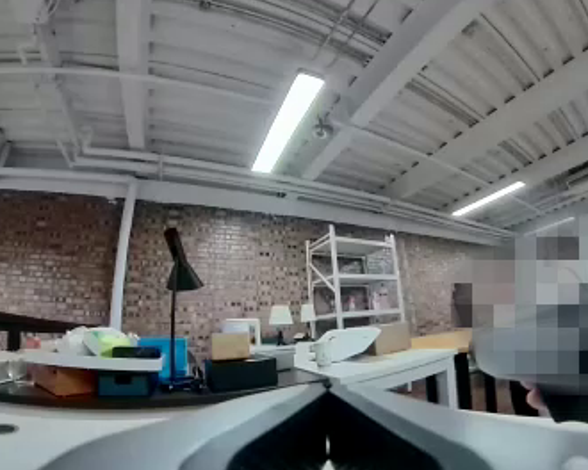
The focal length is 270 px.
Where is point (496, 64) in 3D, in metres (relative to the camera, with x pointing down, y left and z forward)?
(-1.593, -1.785, 1.855)

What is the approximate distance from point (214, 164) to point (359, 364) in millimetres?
2519

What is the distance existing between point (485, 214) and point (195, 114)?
5.184 metres

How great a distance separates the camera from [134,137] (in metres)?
2.401

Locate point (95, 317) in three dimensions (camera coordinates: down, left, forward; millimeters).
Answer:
(793, 2003, 2331)

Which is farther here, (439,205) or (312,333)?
(439,205)

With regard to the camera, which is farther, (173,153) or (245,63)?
(173,153)

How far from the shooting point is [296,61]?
2.064 m

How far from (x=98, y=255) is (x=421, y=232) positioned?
4.779m

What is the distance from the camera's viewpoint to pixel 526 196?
394.6cm

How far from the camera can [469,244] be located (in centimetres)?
518.1

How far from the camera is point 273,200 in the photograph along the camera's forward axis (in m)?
3.536

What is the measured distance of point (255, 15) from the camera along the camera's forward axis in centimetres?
166.2

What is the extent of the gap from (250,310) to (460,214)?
3624mm

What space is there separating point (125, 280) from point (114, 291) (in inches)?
8.41

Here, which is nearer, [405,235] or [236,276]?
[236,276]

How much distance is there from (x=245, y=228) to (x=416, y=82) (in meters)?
2.436

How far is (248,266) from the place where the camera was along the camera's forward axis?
3142 millimetres

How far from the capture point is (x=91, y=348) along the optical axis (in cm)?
64.4

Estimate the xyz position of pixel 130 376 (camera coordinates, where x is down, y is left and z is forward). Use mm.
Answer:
(370, 443, 615)

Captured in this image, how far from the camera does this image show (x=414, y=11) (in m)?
1.523

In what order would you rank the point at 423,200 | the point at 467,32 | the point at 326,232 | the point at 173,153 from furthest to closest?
the point at 423,200, the point at 326,232, the point at 173,153, the point at 467,32

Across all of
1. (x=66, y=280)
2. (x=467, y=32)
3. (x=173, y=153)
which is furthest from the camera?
(x=173, y=153)
